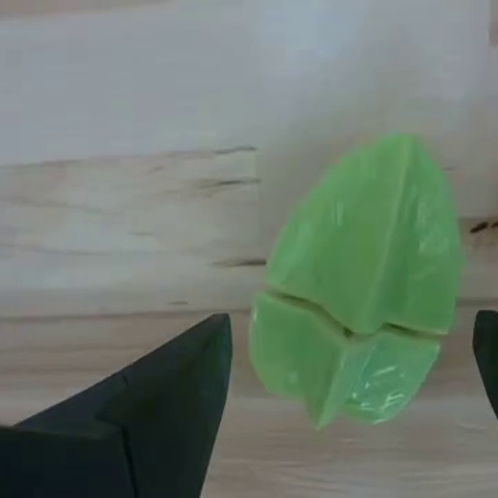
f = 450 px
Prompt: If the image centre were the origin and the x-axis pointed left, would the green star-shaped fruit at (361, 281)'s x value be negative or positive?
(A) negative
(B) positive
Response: (A) negative

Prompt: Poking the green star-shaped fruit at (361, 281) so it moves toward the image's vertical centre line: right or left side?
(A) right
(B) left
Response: (A) right

